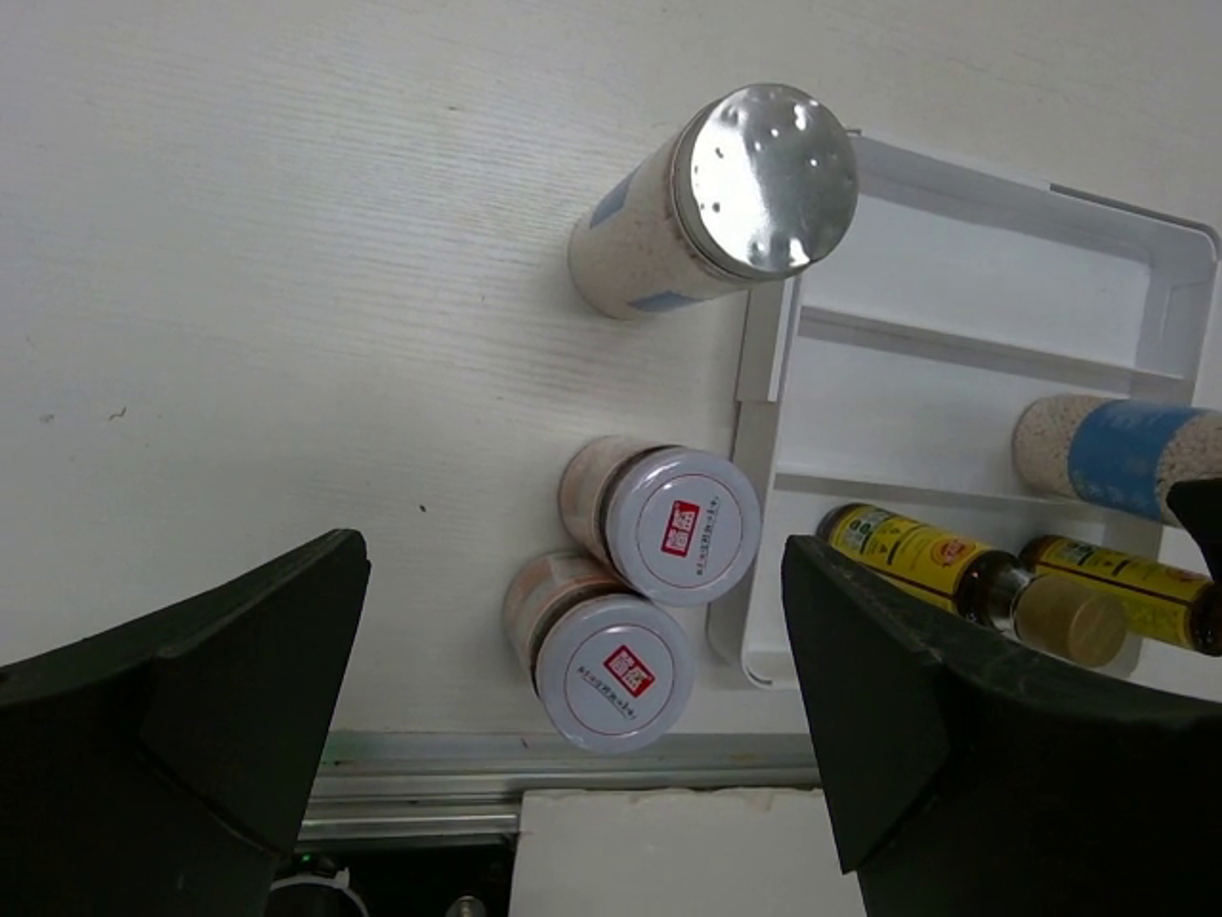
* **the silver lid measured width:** 5.8cm
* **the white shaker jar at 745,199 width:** 5.2cm
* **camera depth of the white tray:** 41.9cm
